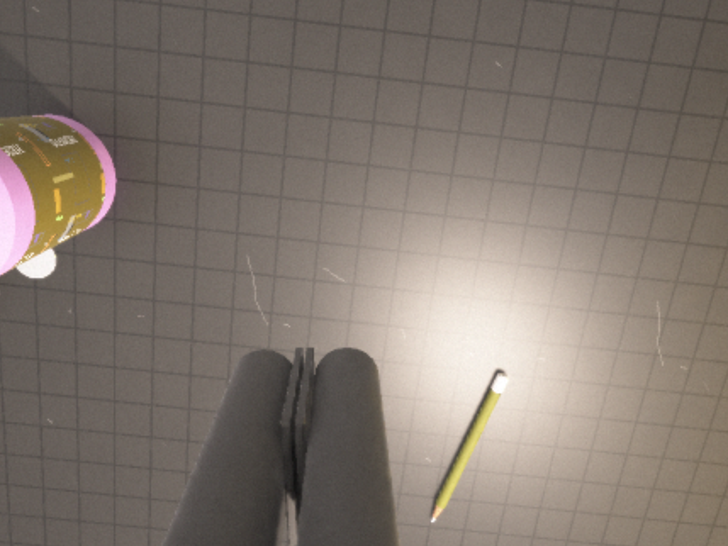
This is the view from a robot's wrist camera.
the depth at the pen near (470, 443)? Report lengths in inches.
15.0 in

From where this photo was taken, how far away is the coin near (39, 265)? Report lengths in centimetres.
34.7 cm

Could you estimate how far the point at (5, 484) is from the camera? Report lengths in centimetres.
39.2 cm

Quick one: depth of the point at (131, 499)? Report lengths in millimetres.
398 mm

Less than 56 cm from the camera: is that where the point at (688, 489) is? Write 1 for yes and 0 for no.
1

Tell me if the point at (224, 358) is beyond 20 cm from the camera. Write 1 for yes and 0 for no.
1

